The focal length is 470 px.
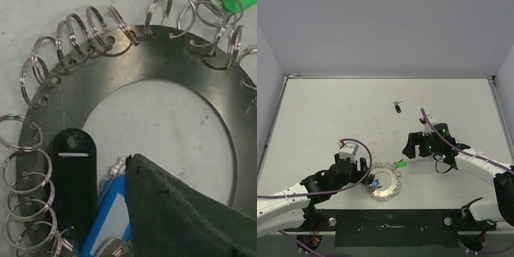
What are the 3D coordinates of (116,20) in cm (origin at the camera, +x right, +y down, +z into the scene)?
(-0.7, -5.3, 23.2)

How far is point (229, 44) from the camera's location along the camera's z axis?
0.852 feet

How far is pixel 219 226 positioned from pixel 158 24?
0.166 metres

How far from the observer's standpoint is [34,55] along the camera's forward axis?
0.205 metres

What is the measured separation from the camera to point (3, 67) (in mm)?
207

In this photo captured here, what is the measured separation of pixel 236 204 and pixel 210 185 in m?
0.017

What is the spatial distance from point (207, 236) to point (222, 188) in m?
0.171

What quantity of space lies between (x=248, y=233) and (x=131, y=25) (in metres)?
0.160

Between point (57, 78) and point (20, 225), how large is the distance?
6.9cm

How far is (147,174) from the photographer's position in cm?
12.5

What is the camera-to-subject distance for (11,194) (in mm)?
205

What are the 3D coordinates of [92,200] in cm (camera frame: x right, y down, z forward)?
(-1.7, 3.2, 21.6)

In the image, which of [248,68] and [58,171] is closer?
[58,171]

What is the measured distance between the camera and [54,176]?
0.210 m

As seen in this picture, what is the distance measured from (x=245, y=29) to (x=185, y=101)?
0.054m

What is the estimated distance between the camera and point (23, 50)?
21.1cm

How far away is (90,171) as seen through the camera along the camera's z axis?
217 mm

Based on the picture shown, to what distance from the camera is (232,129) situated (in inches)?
10.13

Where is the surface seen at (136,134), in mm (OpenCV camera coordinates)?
(2, 3, 235)
